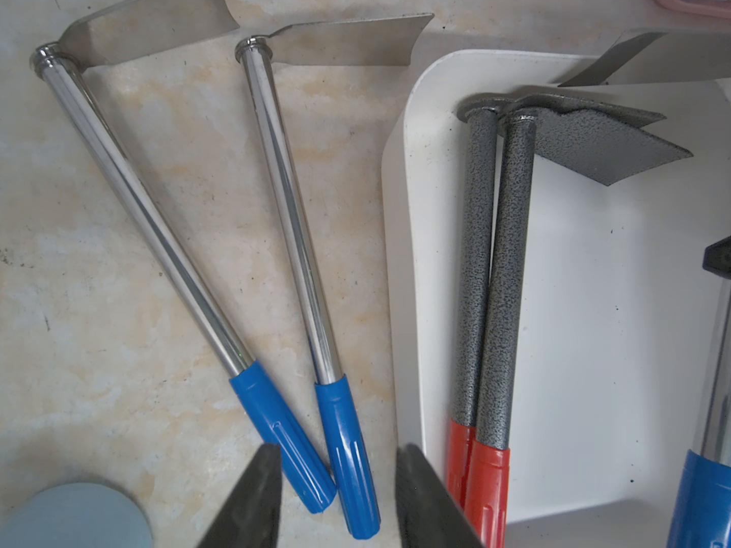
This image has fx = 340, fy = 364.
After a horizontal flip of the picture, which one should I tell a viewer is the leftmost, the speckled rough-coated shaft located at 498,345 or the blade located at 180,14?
the speckled rough-coated shaft
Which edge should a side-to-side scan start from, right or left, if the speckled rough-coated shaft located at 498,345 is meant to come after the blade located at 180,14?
left
